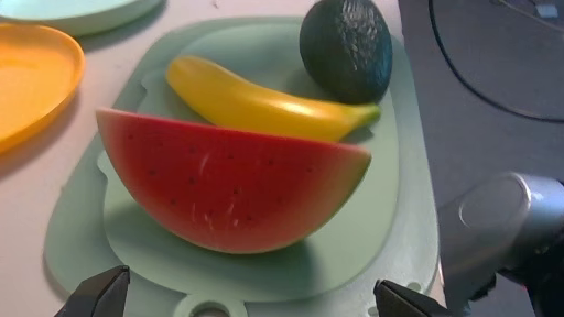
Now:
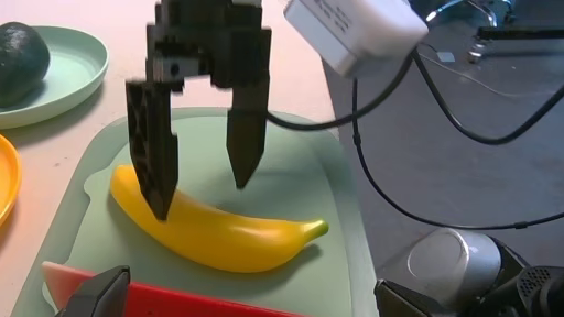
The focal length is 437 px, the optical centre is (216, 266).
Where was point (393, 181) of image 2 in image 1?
[469, 145]
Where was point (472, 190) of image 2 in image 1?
[560, 158]
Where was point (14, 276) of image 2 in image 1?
[73, 153]
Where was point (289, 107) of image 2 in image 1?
hidden
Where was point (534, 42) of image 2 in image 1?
out of view
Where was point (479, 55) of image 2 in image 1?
out of view
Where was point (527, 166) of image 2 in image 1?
out of view
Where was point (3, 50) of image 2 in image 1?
out of view
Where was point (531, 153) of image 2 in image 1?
out of view
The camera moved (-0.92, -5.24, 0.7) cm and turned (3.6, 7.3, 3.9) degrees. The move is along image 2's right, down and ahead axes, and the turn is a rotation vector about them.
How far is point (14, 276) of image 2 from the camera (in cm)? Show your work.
Same point in image 1: (73, 153)
Lens distortion: small
Without the rotation = (73, 153) rotated by (-3.6, -7.3, -3.9) degrees = (4, 189)
Shift in y = 189 − 276 = -87 px
Pixels from centre = 189 − 266 = -77 px
Depth = (focal length × move down − pixels from centre × move ahead) ÷ shift = (437 × (-5.24) − (-77) × 0.7) ÷ (-87) = (-2289.88 − (-53.9)) ÷ (-87) = -2235.98 ÷ (-87) = 25.7 cm
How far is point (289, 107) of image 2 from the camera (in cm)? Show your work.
Same point in image 1: hidden, so can't triangulate
Depth ≈ 37.3 cm
